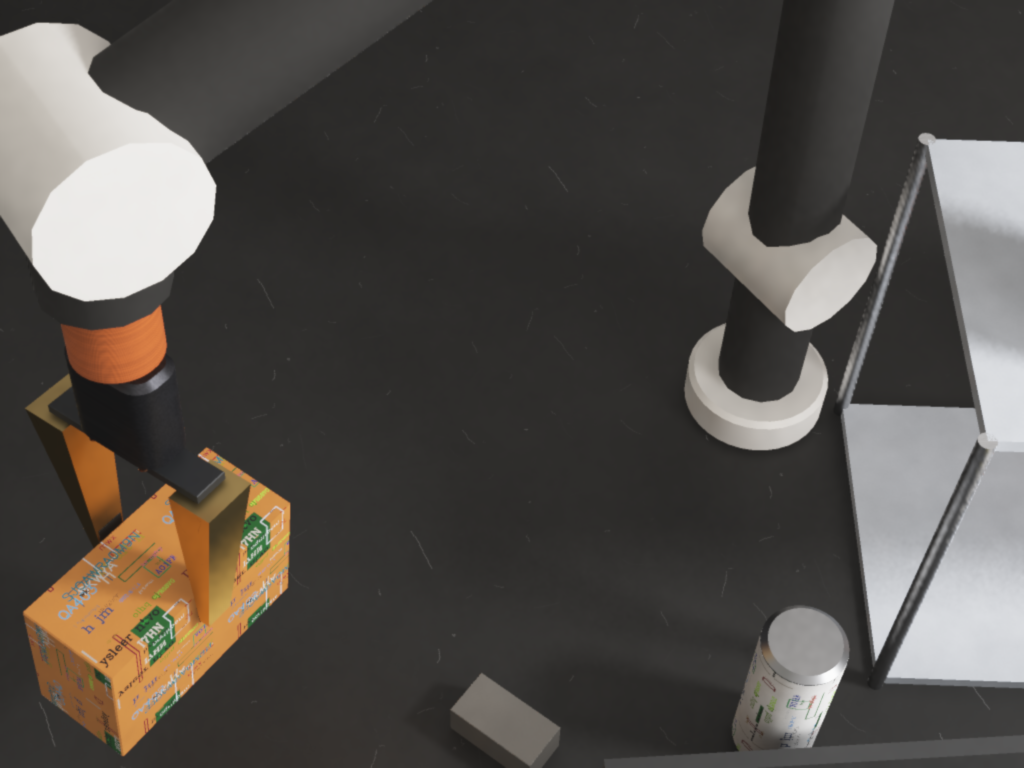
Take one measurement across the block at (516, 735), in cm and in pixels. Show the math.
Physical size ≈ 6.9 cm
Endpoints: (461, 696), (548, 758)
Apparent size = sqrt((548 - 461)^2 + (758 - 696)^2) = 107 px
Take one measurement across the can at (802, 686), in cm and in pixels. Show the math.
Physical size ≈ 5.1 cm
Endpoints: (749, 670), (832, 696)
Apparent size = sqrt((832 - 749)^2 + (696 - 670)^2) = 87 px
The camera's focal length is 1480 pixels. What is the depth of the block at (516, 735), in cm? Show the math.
Depth = focal length * physical size / apparent size = 1480 * 6.9 / 107 = 95.4 cm
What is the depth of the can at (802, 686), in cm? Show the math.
Depth = focal length * physical size / apparent size = 1480 * 5.1 / 87 = 86.8 cm
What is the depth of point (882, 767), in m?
0.905
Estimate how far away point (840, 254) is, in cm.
97.5
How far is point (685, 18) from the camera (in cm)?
144.0
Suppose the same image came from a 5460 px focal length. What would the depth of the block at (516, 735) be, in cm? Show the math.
Depth = focal length * physical size / apparent size = 5460 * 6.9 / 107 = 352.1 cm
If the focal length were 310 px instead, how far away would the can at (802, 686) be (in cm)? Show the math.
Depth = focal length * physical size / apparent size = 310 * 5.1 / 87 = 18.2 cm
